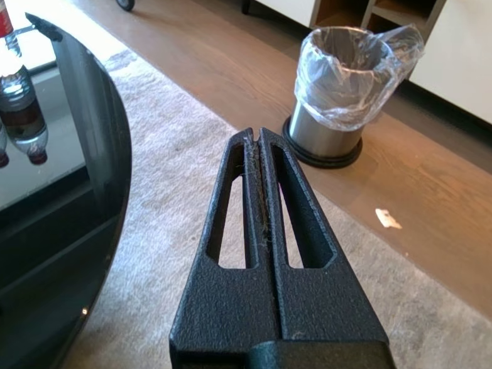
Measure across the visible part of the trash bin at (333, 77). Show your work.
Physical span ≈ 21.8 cm
Opposite edges: (300, 57), (381, 108)
Span in the image = √((381 − 300)² + (108 − 57)²) = 96 px
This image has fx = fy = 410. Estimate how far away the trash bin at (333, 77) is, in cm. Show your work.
Depth = focal length × physical span ÷ span in the image = 410 × 21.8 ÷ 96 = 93.1 cm
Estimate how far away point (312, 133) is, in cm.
106.6
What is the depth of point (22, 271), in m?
0.369
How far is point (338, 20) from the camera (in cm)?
137.3
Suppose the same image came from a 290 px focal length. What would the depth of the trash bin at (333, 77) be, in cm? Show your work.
Depth = focal length × physical span ÷ span in the image = 290 × 21.8 ÷ 96 = 65.9 cm
